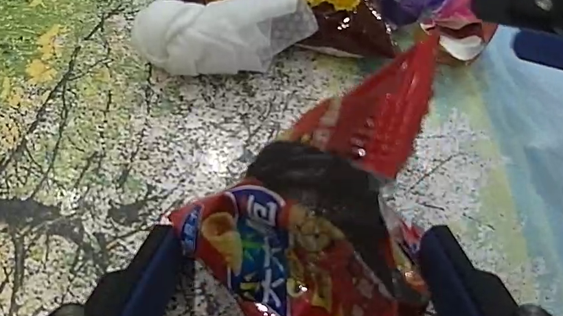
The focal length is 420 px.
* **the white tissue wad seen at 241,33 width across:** 2.9 cm
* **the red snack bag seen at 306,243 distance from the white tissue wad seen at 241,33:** 9.0 cm
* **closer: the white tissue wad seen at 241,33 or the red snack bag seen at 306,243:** The red snack bag
